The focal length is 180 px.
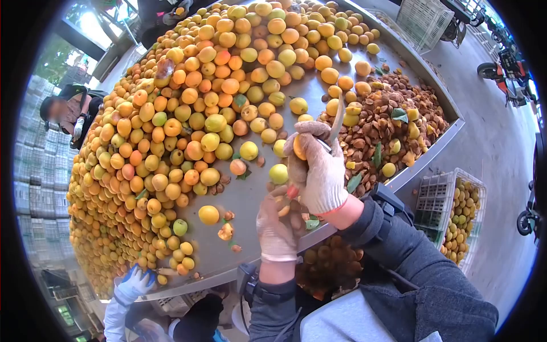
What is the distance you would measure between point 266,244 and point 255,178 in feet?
0.639

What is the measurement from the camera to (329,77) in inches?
15.62

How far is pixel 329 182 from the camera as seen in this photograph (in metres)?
0.220

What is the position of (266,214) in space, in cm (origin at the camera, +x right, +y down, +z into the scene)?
(-2.3, 6.7, 27.1)

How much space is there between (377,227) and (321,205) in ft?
0.330

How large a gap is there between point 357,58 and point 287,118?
34.5 centimetres

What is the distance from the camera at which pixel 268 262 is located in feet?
0.839

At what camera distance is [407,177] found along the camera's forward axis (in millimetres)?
323

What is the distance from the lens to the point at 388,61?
1.360 ft

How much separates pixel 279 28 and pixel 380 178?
0.452m

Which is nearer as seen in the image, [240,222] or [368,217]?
[368,217]

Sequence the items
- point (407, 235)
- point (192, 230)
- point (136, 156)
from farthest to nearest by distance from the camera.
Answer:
point (192, 230) → point (136, 156) → point (407, 235)

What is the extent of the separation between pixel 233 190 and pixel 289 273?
241mm

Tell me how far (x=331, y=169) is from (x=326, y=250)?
1.161ft

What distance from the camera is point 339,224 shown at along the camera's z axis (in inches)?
10.00

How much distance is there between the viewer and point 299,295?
0.394 meters

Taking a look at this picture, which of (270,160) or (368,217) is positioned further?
(270,160)

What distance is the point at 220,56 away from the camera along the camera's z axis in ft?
1.117

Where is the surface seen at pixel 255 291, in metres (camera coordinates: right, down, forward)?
(-0.048, 0.221, 0.269)

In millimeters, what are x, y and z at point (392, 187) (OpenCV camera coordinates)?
(237, 31, 321)

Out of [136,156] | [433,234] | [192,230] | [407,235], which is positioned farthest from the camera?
[433,234]

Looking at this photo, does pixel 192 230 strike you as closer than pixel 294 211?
No

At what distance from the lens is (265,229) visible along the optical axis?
261 millimetres
